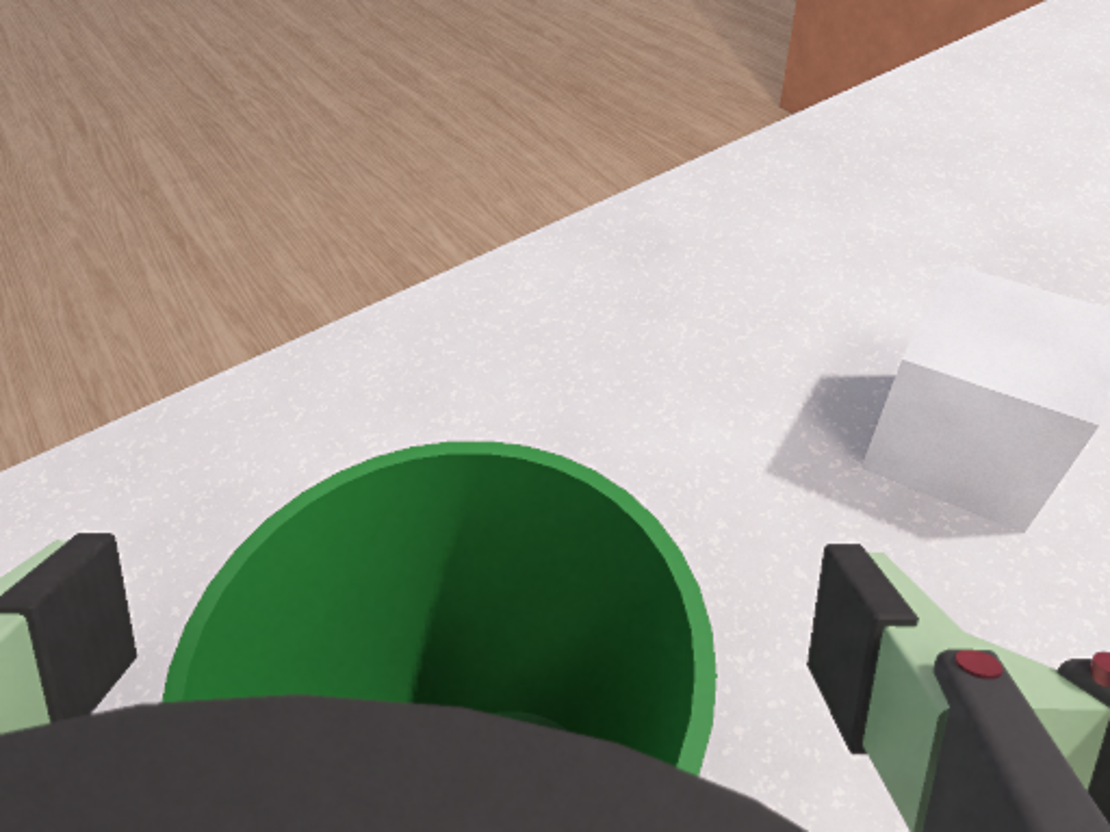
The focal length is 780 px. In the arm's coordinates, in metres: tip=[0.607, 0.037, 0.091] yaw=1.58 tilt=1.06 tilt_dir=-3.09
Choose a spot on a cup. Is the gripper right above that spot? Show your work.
Cup: pixel (467, 601)
Going straight down, the gripper lands at: (524, 787)
Error right in the picture ≈ -0.009 m
Error up in the picture ≈ 0.024 m
Picture right, in the arm's axes = (cos(yaw), sin(yaw)) = (cos(1.58), sin(1.58)) = (-0.009, 1.000)
Picture up, in the arm's axes = (-sin(yaw), cos(yaw)) = (-1.000, -0.009)
Move = error right * picture right + error up * picture up = -0.009 * (-0.009, 1.000) + 0.024 * (-1.000, -0.009) = (-0.024, -0.009) m
New position = tip + move = (0.607, 0.037) + (-0.024, -0.009) = (0.583, 0.028) m
Distance to move = sqrt((-0.024)^2 + (-0.009)^2) = 0.026 m
Lined up (within 0.02 m)? 0.026 >= 0.02, so no
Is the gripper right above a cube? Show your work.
Cube: pixel (994, 397)
Going straight down, the gripper lands at: (524, 787)
Error right in the picture ≈ 0.122 m
Error up in the picture ≈ 0.081 m
Picture right, in the arm's axes = (cos(yaw), sin(yaw)) = (cos(1.58), sin(1.58)) = (-0.009, 1.000)
Picture up, in the arm's axes = (-sin(yaw), cos(yaw)) = (-1.000, -0.009)
Move = error right * picture right + error up * picture up = 0.122 * (-0.009, 1.000) + 0.081 * (-1.000, -0.009) = (-0.082, 0.121) m
New position = tip + move = (0.607, 0.037) + (-0.082, 0.121) = (0.525, 0.158) m
Distance to move = sqrt((-0.082)^2 + 0.121^2) = 0.146 m
Lined up (within 0.02 m)? 0.146 >= 0.02, so no
